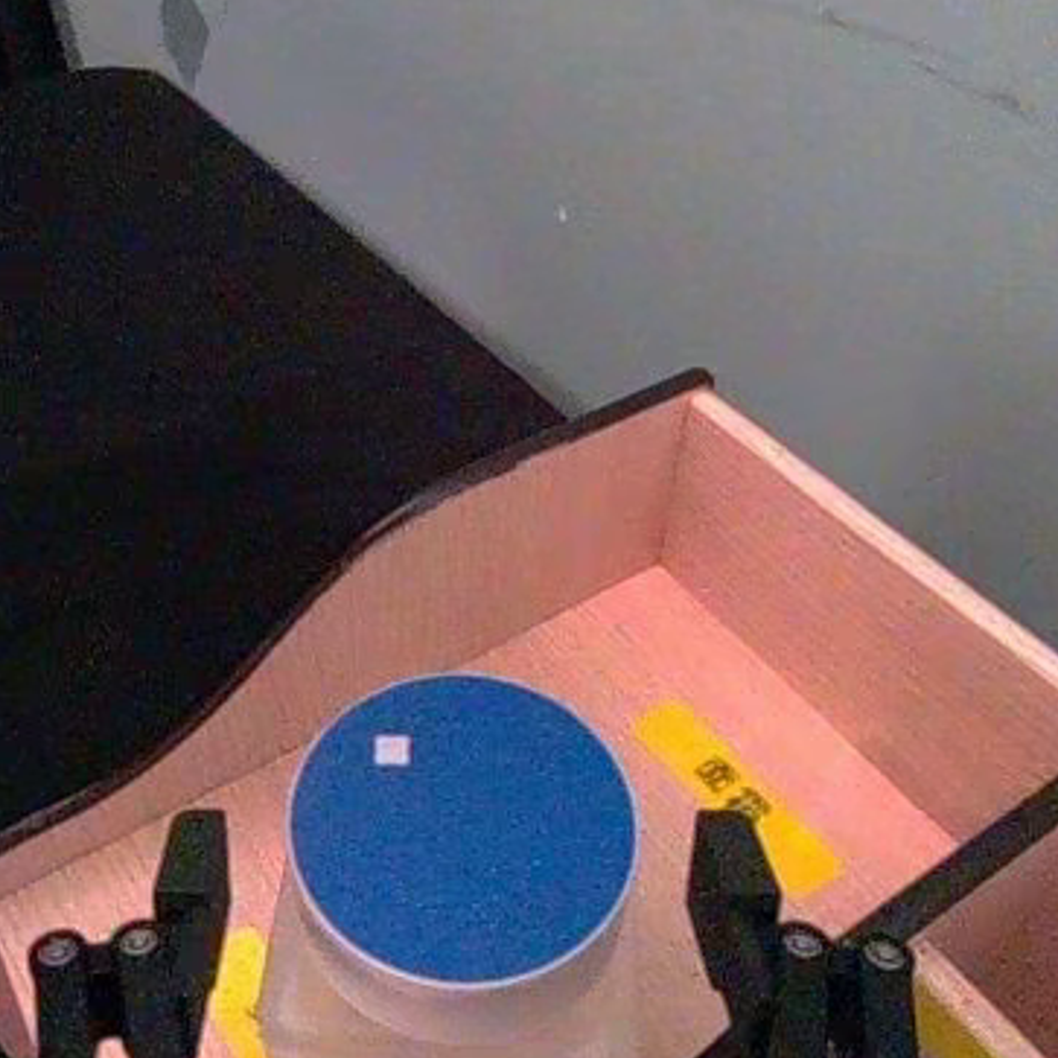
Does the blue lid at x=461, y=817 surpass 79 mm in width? No
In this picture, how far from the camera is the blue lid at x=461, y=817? 16.8 cm
